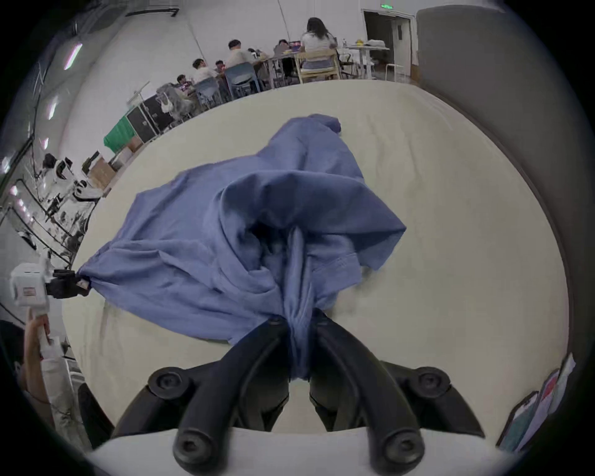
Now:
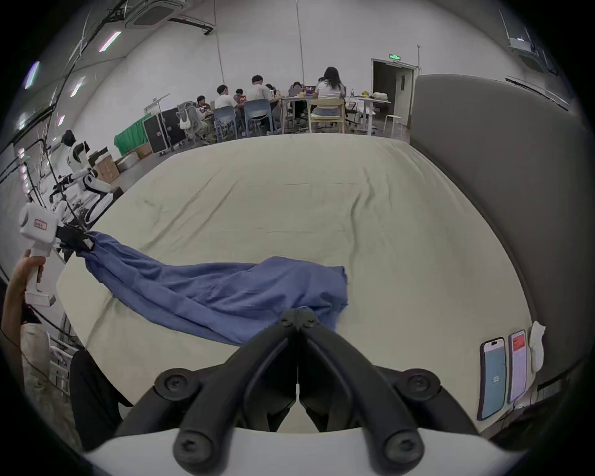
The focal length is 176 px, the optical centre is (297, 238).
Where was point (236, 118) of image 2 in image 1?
[220, 88]
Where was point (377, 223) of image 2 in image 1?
[396, 207]
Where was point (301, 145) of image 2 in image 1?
[281, 98]
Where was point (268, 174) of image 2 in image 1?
[230, 142]
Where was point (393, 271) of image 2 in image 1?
[424, 319]
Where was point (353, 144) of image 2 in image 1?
[349, 89]
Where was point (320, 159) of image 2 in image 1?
[302, 110]
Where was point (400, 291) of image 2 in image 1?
[430, 360]
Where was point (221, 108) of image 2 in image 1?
[201, 82]
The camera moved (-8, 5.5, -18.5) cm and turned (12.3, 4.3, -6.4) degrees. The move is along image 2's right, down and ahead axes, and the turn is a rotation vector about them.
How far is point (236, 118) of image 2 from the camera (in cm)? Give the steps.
Match in image 1: (220, 88)
Lens distortion: too large to triangulate
Depth by eye: about 282.4 cm
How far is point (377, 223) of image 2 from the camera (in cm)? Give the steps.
Match in image 1: (396, 207)
Lens distortion: too large to triangulate
Depth by eye: about 40.3 cm
